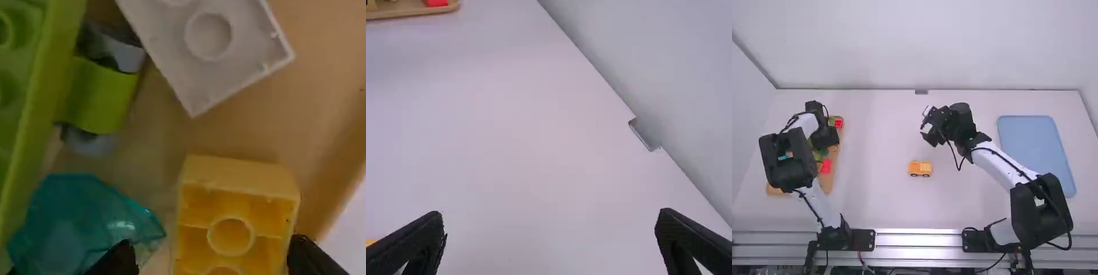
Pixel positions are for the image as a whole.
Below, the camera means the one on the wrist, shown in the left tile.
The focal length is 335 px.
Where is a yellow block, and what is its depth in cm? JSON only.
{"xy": [231, 261], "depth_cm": 9.3}
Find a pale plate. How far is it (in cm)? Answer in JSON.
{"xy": [187, 3], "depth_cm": 8.4}
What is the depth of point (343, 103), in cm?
10.1
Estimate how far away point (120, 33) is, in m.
0.087
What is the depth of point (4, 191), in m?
0.063
